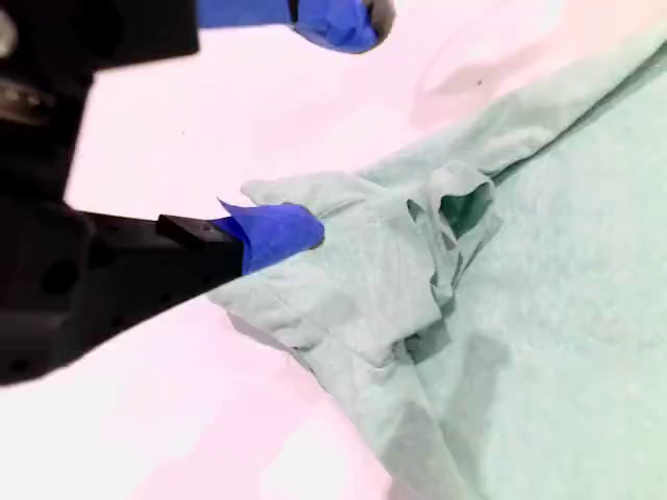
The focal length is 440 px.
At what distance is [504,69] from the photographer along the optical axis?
174mm

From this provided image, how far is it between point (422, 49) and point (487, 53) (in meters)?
0.036

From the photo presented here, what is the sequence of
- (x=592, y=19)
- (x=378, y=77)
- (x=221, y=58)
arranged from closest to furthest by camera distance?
(x=592, y=19) → (x=378, y=77) → (x=221, y=58)

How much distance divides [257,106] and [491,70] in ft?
0.516

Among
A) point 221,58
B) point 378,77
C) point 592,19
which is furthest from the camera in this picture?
point 221,58

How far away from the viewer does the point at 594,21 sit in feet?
0.516

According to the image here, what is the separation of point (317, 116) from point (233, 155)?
69mm

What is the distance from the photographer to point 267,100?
27.9 cm

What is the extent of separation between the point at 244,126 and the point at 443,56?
14.0 cm

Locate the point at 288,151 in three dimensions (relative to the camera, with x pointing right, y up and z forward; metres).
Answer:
(-0.038, 0.054, 0.246)

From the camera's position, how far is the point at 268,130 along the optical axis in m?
0.267

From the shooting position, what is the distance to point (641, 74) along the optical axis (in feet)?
0.463

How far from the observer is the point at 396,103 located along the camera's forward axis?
20.5 cm

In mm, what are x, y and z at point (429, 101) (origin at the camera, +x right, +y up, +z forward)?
(31, 65, 193)

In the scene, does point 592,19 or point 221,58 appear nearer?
point 592,19

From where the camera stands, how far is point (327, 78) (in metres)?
0.248

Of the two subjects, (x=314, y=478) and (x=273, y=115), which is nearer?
(x=314, y=478)

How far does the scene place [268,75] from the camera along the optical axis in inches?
11.40

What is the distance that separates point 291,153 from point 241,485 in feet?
0.563

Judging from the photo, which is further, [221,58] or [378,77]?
[221,58]

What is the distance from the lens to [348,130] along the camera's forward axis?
0.220 meters

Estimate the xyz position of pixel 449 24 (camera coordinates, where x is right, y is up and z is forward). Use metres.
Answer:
(0.041, 0.105, 0.202)
